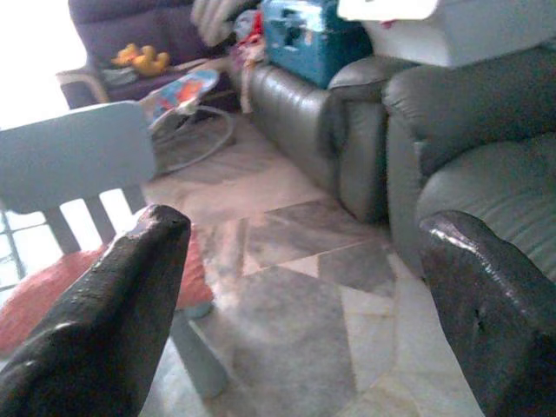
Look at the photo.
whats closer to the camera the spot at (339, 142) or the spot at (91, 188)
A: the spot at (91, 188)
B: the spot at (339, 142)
A
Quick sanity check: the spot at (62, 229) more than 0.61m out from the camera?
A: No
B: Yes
B
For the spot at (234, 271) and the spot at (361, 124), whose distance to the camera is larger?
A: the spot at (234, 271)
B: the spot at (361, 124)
A
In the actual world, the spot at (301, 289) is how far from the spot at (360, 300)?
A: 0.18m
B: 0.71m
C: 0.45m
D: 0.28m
A
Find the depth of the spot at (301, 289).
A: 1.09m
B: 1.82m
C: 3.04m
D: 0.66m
A
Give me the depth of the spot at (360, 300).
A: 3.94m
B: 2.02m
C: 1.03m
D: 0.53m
C
